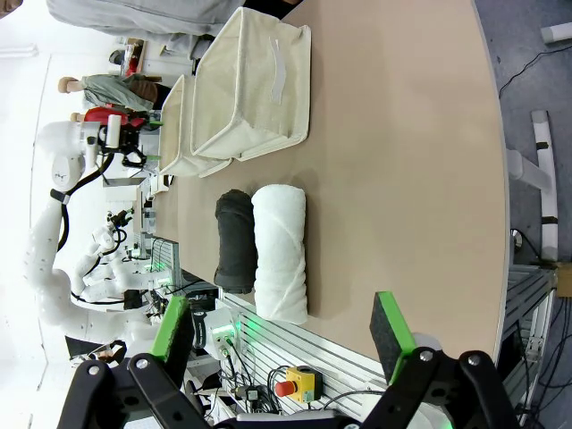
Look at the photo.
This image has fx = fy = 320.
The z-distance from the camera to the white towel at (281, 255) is 476 millimetres.
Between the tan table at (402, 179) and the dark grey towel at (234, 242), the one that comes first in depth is the tan table.
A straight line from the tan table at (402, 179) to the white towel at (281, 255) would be 209 millimetres long.
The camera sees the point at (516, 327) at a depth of 478 millimetres.
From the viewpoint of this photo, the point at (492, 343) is 256 millimetres away.
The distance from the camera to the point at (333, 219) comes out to 465 millimetres.
